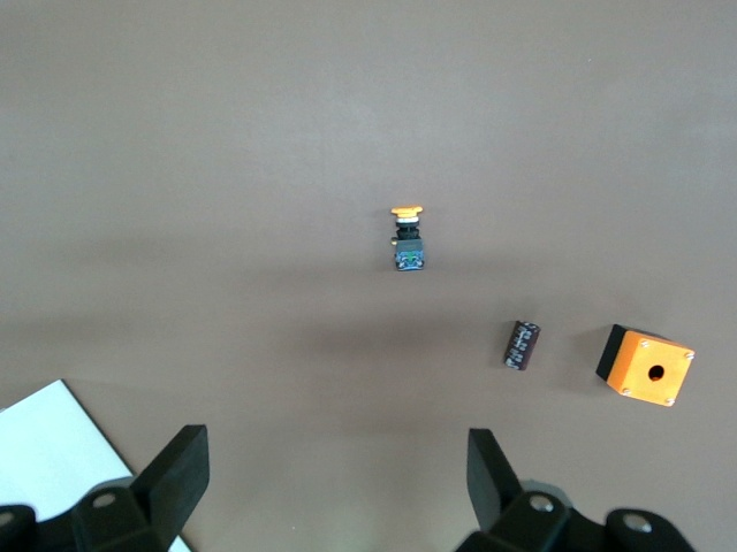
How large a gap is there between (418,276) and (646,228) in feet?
1.003

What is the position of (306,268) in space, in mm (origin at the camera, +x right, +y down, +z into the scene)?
(-86, -12, 594)

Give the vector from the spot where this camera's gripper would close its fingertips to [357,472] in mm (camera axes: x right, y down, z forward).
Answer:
(-10, 227, 491)

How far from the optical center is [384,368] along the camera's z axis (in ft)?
2.039

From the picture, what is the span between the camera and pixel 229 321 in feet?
1.997

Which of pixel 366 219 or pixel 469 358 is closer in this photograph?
pixel 366 219

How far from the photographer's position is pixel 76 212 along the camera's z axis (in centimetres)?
58.0

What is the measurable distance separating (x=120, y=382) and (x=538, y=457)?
61.2 cm

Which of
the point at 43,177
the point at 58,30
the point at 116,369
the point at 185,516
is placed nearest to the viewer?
the point at 185,516

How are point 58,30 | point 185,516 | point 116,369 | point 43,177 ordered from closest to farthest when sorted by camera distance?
point 185,516 < point 58,30 < point 43,177 < point 116,369

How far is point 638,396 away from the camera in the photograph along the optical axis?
56.2 cm

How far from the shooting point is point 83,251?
0.590 metres

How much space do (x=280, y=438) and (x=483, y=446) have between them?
568 mm

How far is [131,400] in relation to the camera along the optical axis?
634 millimetres

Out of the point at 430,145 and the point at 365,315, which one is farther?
the point at 365,315

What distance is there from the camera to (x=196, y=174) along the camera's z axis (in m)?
0.570

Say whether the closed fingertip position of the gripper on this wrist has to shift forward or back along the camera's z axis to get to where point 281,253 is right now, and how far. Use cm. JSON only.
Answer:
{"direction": "forward", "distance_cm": 42.6}

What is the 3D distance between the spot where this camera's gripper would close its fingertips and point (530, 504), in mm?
77

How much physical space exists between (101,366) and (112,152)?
0.296 meters

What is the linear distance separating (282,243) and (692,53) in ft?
1.832

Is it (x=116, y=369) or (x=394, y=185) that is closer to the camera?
(x=394, y=185)

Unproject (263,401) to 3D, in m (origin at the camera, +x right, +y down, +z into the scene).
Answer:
(-0.154, 0.177, 0.633)

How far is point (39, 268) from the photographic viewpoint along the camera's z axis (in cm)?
59.5

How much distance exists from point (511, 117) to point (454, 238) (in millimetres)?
166

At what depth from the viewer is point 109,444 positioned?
2.120 feet

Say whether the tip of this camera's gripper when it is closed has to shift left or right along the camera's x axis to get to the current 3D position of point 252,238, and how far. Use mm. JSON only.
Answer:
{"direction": "left", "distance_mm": 145}

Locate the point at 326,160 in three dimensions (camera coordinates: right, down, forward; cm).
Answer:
(-5.7, -14.9, 56.5)
